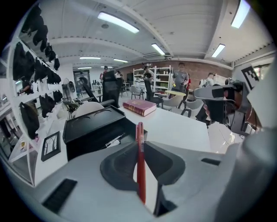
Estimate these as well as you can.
[request] Give the depth of the box seen at (93, 130) relative to the camera.
A: 9.0 centimeters
B: 26.2 centimeters
C: 12.9 centimeters
D: 18.4 centimeters
[reply] D
[request] Give the depth of the pen seen at (140, 151) relative to the camera.
A: 9.7 centimeters
B: 15.5 centimeters
[reply] A
[request] Give the depth of the spot at pixel (175, 136) relative to the camera.
A: 25.1 centimeters
B: 52.5 centimeters
[reply] A
[request] Give the depth of the spot at pixel (170, 106) relative to the camera.
A: 131.3 centimeters
B: 265.5 centimeters
[reply] A
[request] Give the depth of the spot at pixel (131, 69) relative to the camera.
A: 488.9 centimeters
B: 241.1 centimeters
C: 118.9 centimeters
[reply] A
[request] Give the depth of the spot at pixel (133, 76) relative to the camera.
A: 1554.7 centimeters
B: 485.3 centimeters
C: 868.6 centimeters
D: 271.1 centimeters
[reply] B
[request] what is distance of the spot at pixel (104, 98) to the camera
A: 184.1 centimeters
B: 112.2 centimeters
C: 302.2 centimeters
[reply] B
[request] Is the spot at pixel (121, 99) farther from the camera than the spot at pixel (117, 88), or is it the other way around?
A: the spot at pixel (121, 99)
B: the spot at pixel (117, 88)
[reply] A
